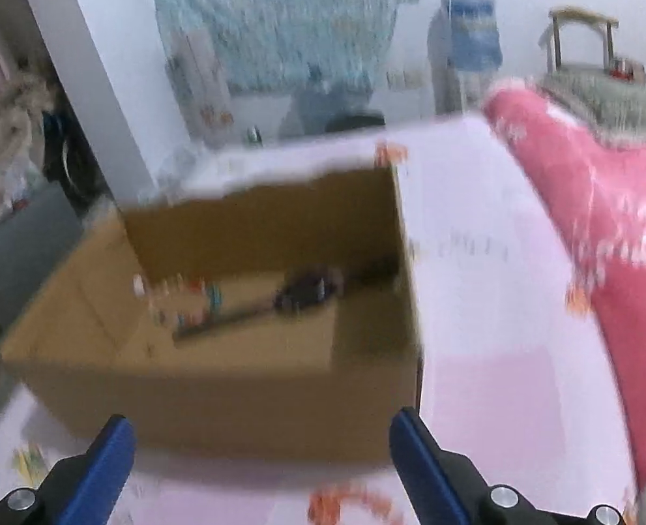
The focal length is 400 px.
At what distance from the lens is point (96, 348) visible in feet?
1.03

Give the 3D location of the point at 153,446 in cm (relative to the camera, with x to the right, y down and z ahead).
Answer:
(-11.5, 12.6, 23.7)

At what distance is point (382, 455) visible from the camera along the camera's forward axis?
0.20 metres

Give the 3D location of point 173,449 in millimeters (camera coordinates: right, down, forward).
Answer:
(-98, 124, 233)

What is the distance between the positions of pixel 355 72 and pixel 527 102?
145.8 cm

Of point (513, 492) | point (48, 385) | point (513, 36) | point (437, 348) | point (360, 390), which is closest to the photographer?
point (513, 492)

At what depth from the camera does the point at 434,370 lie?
0.911 feet

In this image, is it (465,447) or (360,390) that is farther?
(465,447)

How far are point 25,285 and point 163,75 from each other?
1278 mm

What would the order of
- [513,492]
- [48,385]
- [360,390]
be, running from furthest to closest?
[48,385], [360,390], [513,492]

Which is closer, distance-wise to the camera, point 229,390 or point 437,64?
point 229,390

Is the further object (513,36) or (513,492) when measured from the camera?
(513,36)

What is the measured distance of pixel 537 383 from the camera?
242 millimetres

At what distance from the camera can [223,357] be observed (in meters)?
0.32

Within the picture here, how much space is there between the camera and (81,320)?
30.1 centimetres

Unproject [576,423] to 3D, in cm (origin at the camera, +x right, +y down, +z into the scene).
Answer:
(16.9, 9.4, 20.6)

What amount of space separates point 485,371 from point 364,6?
1.95m

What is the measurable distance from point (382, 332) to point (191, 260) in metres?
0.21

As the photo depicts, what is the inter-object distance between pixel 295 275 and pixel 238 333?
0.291 ft

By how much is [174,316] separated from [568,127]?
1.990 feet

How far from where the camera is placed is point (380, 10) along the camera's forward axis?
5.504ft

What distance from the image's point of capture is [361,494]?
8.36 inches

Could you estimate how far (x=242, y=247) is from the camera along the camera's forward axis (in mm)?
390
